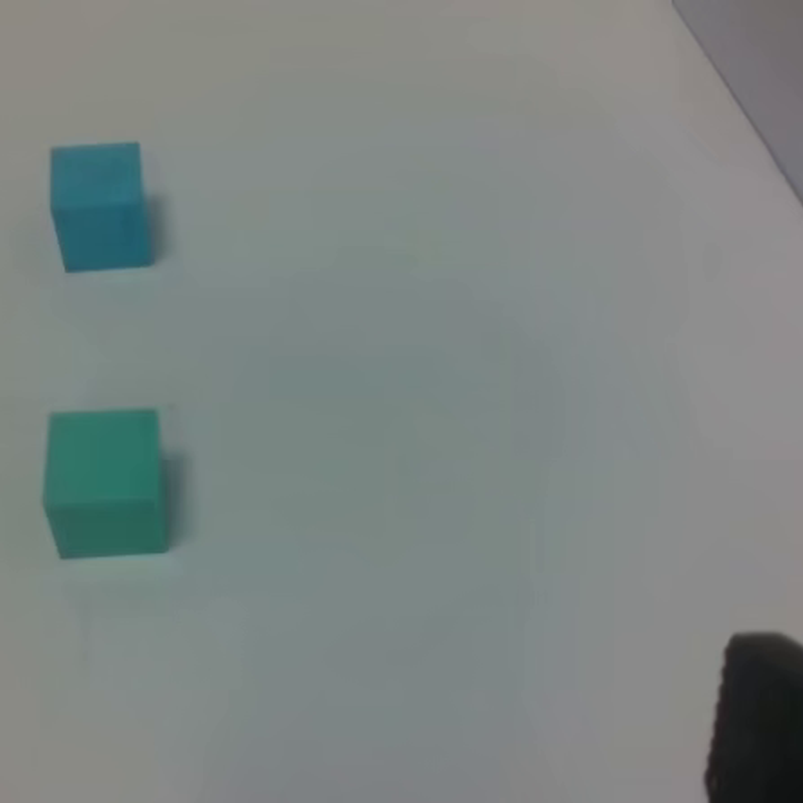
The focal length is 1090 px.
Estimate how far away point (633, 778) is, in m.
0.364
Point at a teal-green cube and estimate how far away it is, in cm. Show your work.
Pixel: (105, 482)
Opposite edges: (100, 412), (109, 555)
Span in pixels = √((109 − 100)² + (555 − 412)²) = 143 px
Physical span ≈ 5.4 cm
Depth = focal length × physical span ÷ span in pixels = 1090 × 5.4 ÷ 143 = 41.2 cm
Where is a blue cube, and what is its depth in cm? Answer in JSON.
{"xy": [99, 205], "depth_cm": 47.3}
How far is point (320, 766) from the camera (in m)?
0.364
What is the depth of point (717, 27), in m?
0.617
